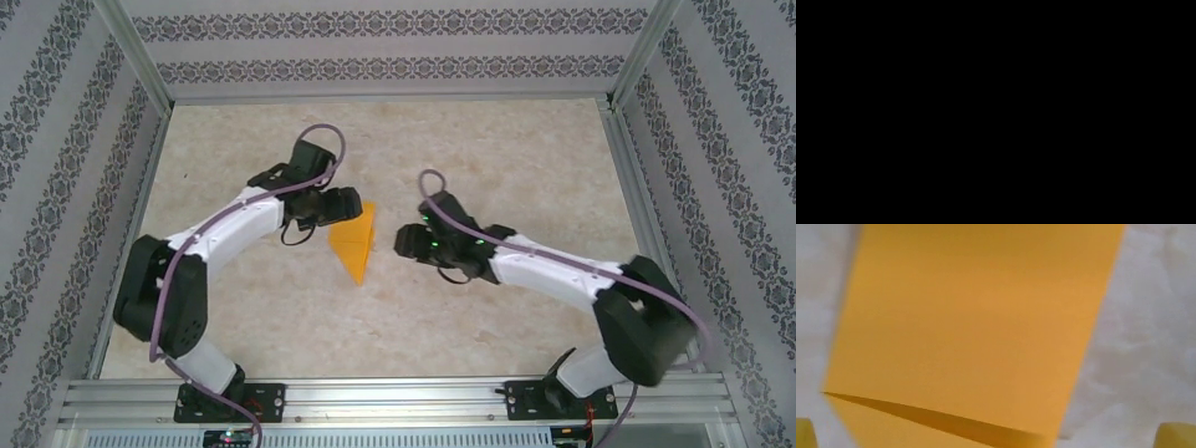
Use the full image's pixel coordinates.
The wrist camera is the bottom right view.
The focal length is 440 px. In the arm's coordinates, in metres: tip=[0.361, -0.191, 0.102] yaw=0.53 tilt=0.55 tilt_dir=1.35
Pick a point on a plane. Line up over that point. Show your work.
Plane: at (980, 324)
Spot straight below the gripper: (907, 362)
Error right in the image ≈ 0.026 m
Error up in the image ≈ 0.014 m
Image right, in the arm's axes = (cos(yaw), sin(yaw)) = (cos(0.53), sin(0.53)) = (0.863, 0.506)
Image up, in the arm's axes = (-sin(yaw), cos(yaw)) = (-0.506, 0.863)
Move = error right * image right + error up * image up = 0.026 * (0.863, 0.506) + 0.014 * (-0.506, 0.863) = (0.015, 0.025) m
Target = tip + move = (0.361, -0.191) + (0.015, 0.025) = (0.376, -0.166) m
Length of the move = sqrt(0.015^2 + 0.025^2) = 0.029 m
Already lined up (within 0.02 m)? 0.029 >= 0.02, so no
